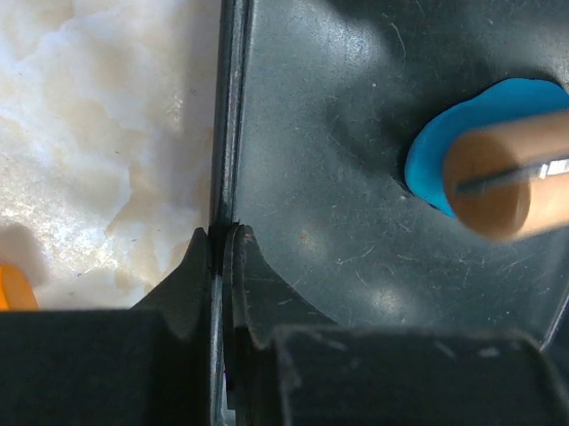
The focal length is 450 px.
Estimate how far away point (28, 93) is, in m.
0.13
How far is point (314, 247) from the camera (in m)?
0.18
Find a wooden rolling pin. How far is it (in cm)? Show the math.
Position in the image: (511, 202)
Edges: (544, 116), (567, 224)
Apparent size = √((567 − 544)² + (224 − 116)²) = 110 px
Physical size ≈ 3.6 cm
Distance from the camera = focal length × physical size ÷ apparent size = 450 × 3.6 ÷ 110 = 14.7 cm
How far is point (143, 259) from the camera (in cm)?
16.6
